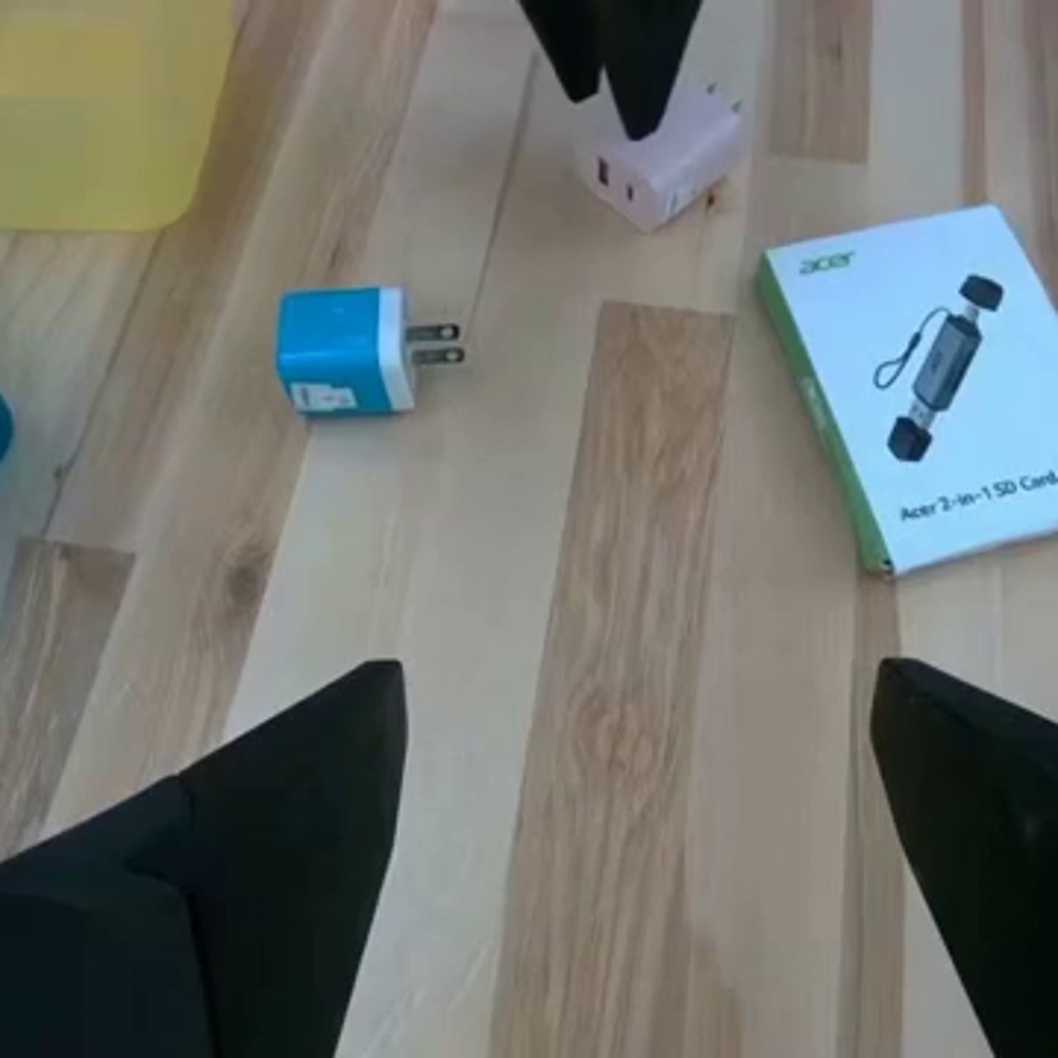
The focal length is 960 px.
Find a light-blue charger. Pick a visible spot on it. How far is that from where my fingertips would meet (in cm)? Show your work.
Where the fingertips would meet: at (650, 704), depth ~ 11.0 cm
Light-blue charger: at (351, 348), depth ~ 28.9 cm
Forward = object depth - fingertip depth = 28.9 - 11.0 = 17.9 cm
Right of the fingertips ~ -7.4 cm
Down from the fingertips ~ -7.7 cm
Distance = sqrt(forward**2 + right**2 + down**2) = sqrt(17.9**2 + (-7.4)**2 + (-7.7)**2) = 20.8 cm
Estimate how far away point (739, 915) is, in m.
0.256
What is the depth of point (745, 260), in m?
0.342
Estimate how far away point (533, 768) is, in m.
0.272
